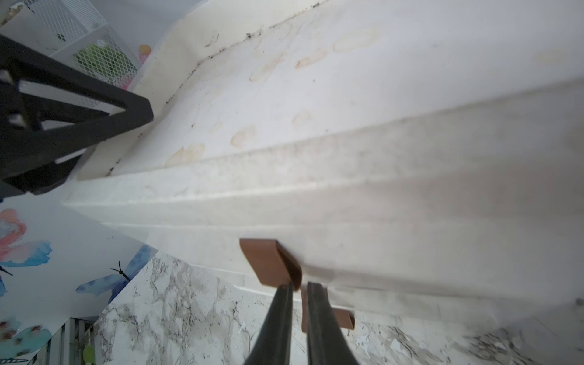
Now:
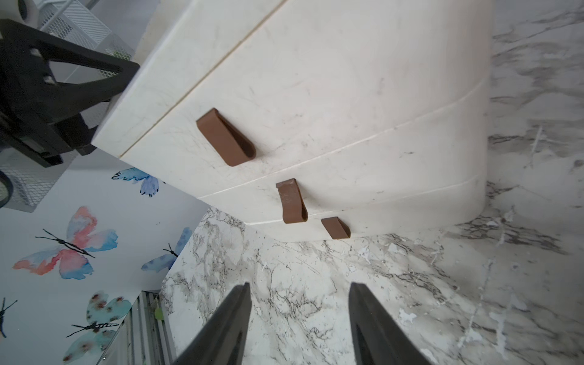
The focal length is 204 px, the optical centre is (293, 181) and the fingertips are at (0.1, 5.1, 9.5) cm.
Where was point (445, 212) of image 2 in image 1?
[457, 323]
